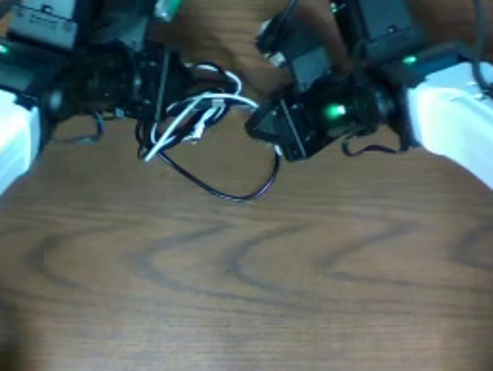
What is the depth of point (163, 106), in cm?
70.6
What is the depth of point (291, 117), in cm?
79.6
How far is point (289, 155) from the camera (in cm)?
81.4
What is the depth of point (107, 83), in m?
0.68
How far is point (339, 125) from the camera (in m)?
0.79
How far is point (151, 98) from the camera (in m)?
0.71
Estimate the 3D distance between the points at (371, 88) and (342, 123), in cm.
10.6
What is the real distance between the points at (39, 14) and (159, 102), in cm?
13.6
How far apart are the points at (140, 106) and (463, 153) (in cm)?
25.6
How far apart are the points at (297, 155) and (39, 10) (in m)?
0.30
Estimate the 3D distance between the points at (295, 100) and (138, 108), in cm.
16.5
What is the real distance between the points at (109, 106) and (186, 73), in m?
0.11
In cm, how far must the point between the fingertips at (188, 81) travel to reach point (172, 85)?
1.9
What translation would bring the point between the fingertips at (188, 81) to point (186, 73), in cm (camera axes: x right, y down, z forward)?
-0.2, -0.6, -2.1
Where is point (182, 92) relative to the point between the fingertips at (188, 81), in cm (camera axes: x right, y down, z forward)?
-0.6, 1.1, -1.9
